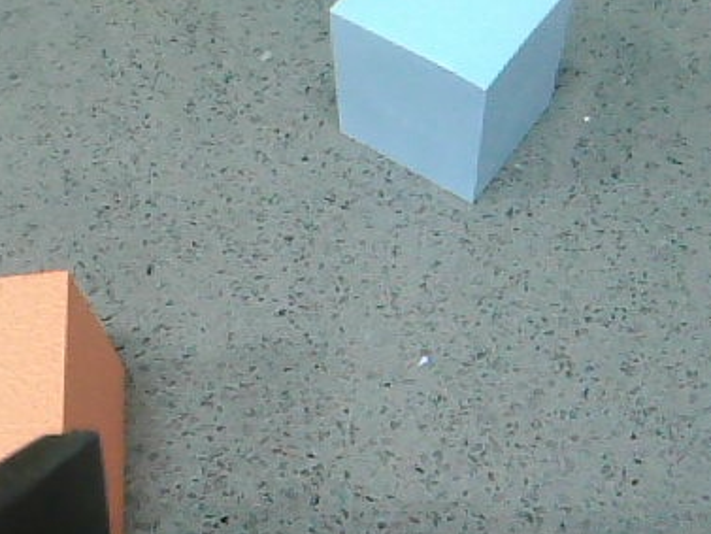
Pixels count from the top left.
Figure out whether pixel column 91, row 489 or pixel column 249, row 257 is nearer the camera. pixel column 91, row 489
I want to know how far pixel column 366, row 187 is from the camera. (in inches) about 13.3 inches
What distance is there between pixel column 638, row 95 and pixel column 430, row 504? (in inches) about 7.2 inches
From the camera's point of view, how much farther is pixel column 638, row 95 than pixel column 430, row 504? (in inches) about 3.2 inches
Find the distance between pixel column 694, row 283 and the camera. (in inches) about 12.2 inches
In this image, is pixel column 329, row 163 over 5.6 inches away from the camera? yes
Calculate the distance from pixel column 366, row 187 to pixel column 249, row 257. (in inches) about 2.0 inches
